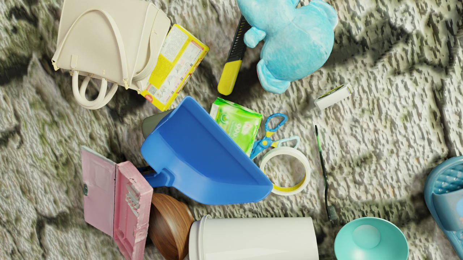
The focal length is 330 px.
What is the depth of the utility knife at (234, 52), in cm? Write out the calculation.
Opposite edges: (246, 22), (223, 94)
True size across the line of sight ≈ 13.8 cm
Size in pixels = √((246 − 223)² + (94 − 22)²) = 76 px
Distance from the camera = focal length × true size ÷ size in pixels = 330 × 13.8 ÷ 76 = 59.9 cm
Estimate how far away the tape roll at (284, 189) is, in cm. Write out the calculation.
Opposite edges: (259, 168), (310, 168)
True size across the line of sight ≈ 9.5 cm
Size in pixels = 310 − 259 = 51 px
Distance from the camera = focal length × true size ÷ size in pixels = 330 × 9.5 ÷ 51 = 61.5 cm
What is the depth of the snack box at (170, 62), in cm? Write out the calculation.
Opposite edges: (192, 34), (147, 100)
True size across the line of sight ≈ 15.2 cm
Size in pixels = √((192 − 147)² + (100 − 34)²) = 80 px
Distance from the camera = focal length × true size ÷ size in pixels = 330 × 15.2 ÷ 80 = 62.7 cm
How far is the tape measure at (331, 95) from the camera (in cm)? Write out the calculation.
Opposite edges: (316, 105), (351, 87)
True size across the line of sight ≈ 6.8 cm
Size in pixels = √((351 − 316)² + (105 − 87)²) = 39 px
Distance from the camera = focal length × true size ÷ size in pixels = 330 × 6.8 ÷ 39 = 57.5 cm
